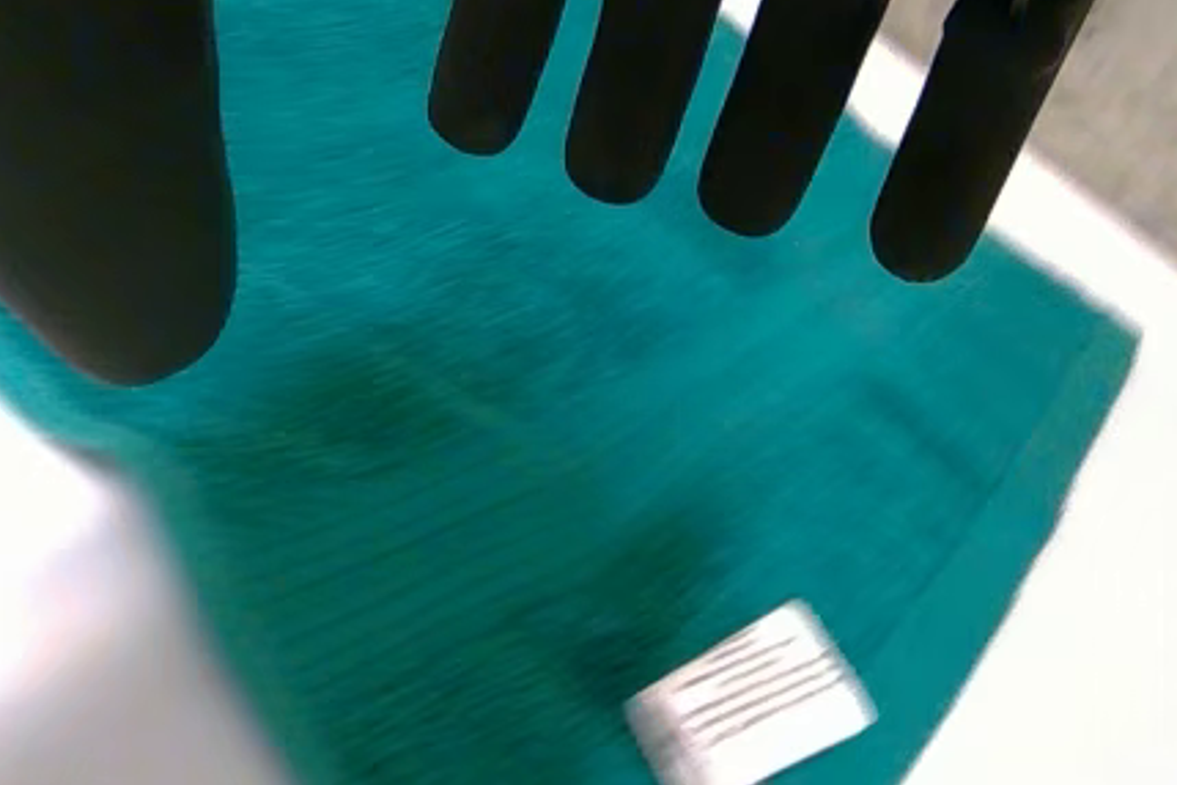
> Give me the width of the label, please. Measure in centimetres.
2.6 cm
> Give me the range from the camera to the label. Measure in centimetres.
20.9 cm
